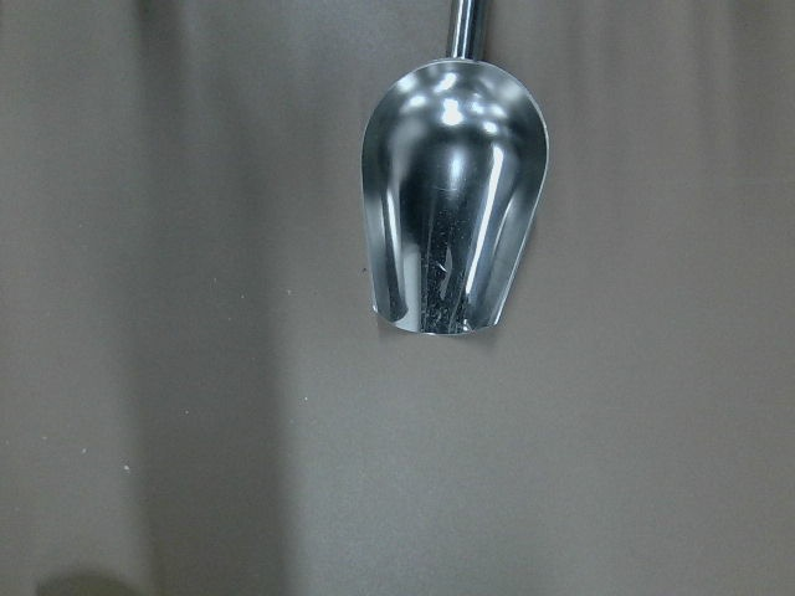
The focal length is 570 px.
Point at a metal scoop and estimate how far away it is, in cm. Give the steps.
Position in the image: (455, 199)
Endpoints: (362, 167), (547, 167)
Size in pixels = 547 − 362 = 185 px
Real size ≈ 9.6 cm
Depth = focal length × real size ÷ size in pixels = 570 × 9.6 ÷ 185 = 29.6 cm
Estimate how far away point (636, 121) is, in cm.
33.4
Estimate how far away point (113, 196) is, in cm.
33.0
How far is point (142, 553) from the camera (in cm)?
34.0
